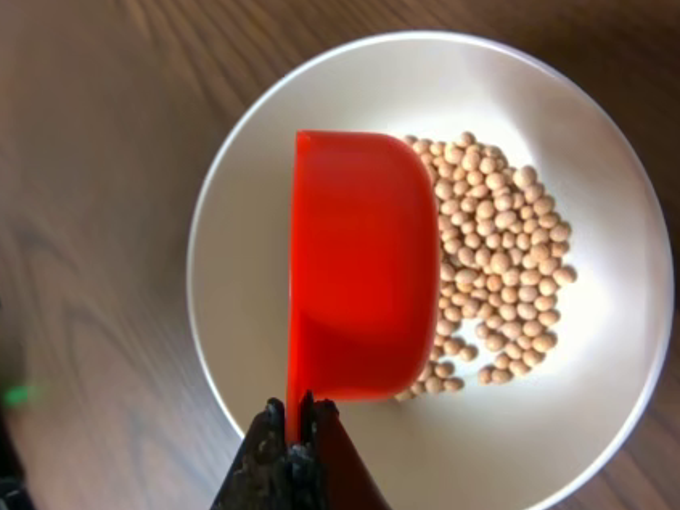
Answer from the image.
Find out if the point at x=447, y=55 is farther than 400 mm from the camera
no
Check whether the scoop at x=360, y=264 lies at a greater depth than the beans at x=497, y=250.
no
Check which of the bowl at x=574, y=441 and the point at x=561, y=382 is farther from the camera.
the point at x=561, y=382
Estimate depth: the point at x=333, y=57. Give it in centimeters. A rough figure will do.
approximately 19 cm
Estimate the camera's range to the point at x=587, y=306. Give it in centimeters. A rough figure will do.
approximately 20 cm
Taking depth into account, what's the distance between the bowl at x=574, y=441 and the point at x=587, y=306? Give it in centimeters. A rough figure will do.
approximately 5 cm
